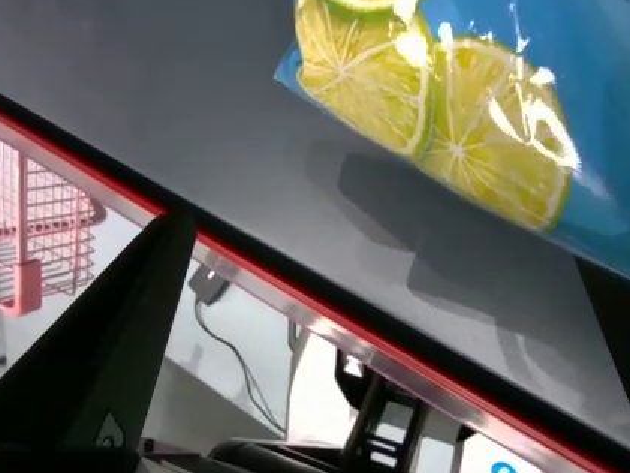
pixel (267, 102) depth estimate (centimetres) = 16
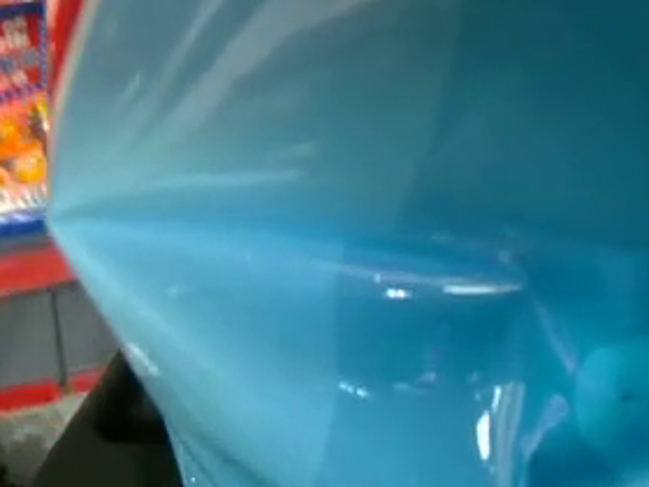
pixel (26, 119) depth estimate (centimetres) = 69
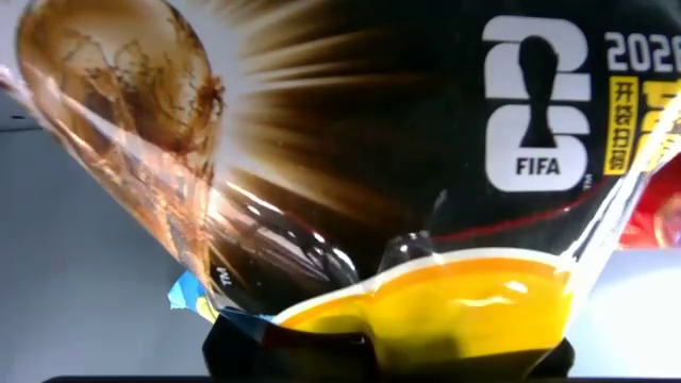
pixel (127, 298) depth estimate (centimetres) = 18
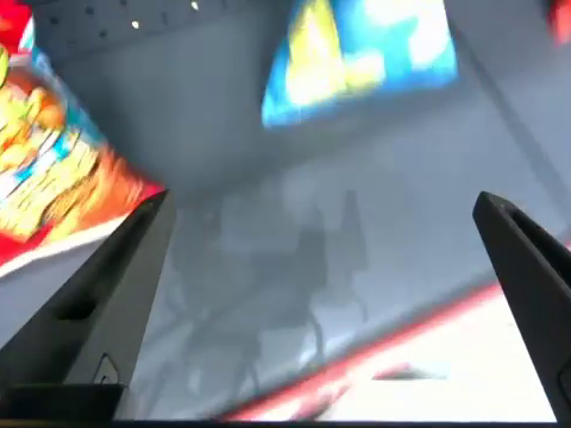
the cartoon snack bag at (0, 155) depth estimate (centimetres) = 20
